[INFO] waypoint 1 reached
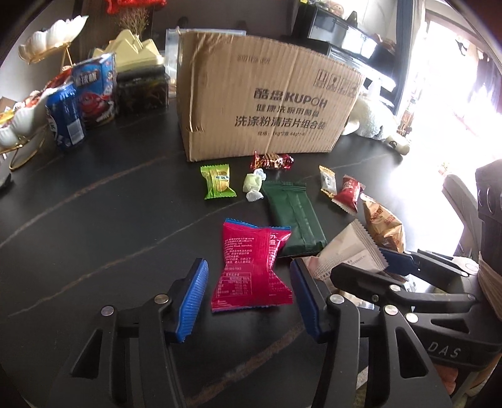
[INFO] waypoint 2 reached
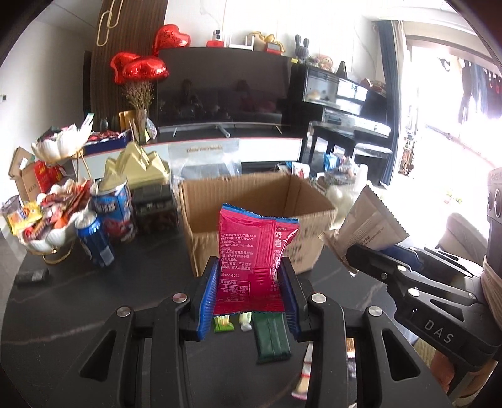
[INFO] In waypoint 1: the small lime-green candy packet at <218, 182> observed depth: 0.189 m.
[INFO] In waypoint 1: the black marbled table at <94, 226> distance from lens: 0.145 m.
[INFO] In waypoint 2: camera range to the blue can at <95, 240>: 0.282 m.
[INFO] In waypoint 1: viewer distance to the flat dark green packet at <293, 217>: 0.180 m.
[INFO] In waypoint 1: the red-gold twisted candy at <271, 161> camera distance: 0.224 m.
